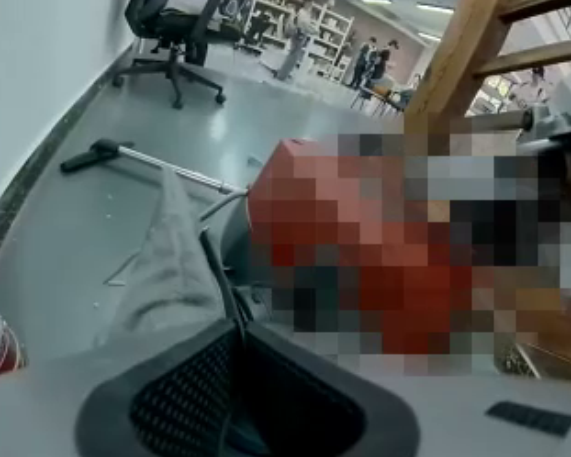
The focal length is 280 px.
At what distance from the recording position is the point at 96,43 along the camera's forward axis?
2.699 feet

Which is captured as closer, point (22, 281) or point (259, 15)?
point (22, 281)

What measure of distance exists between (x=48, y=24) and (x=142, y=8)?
0.76 m

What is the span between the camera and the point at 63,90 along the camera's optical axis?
62.3cm

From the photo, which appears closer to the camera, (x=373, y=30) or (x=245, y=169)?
(x=245, y=169)

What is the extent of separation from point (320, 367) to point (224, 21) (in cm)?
155.7

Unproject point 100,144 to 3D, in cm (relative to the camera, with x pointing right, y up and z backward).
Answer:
(-54.5, 24.3, -67.9)

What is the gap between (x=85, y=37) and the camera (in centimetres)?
68.0

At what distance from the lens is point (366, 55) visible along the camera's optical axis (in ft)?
15.74

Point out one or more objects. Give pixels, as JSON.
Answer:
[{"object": "grey dust bag", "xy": [167, 257]}]

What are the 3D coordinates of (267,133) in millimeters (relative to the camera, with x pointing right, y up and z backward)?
(-94, 535, -1493)

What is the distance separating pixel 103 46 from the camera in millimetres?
954

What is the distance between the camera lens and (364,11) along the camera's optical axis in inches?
182.63

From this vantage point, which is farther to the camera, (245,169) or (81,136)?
(245,169)

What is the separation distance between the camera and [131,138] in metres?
0.90

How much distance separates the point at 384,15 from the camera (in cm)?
468.3

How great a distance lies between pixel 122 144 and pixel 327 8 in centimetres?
580.8

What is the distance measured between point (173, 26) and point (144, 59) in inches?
20.25
